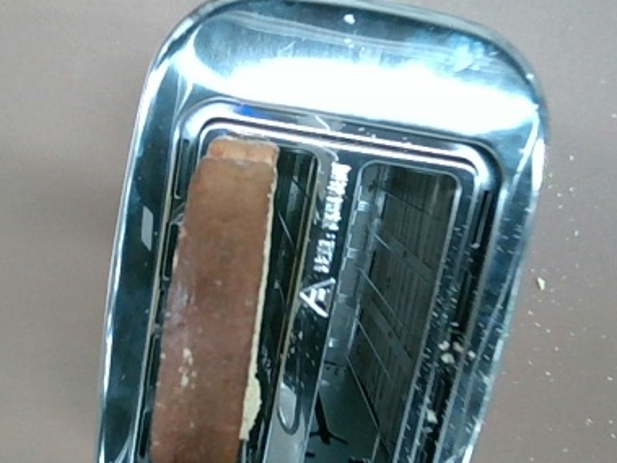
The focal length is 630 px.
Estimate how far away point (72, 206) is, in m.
0.41
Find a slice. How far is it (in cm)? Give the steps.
Pixel: (207, 396)
Edge pixels: (165, 315), (259, 325)
Size in the image = √((259 − 165)² + (325 − 315)²) = 95 px
Physical size ≈ 1.8 cm
Distance = focal length × physical size ÷ size in the image = 630 × 1.8 ÷ 95 = 11.9 cm
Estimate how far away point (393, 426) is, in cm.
26.1
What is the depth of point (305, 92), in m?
0.22
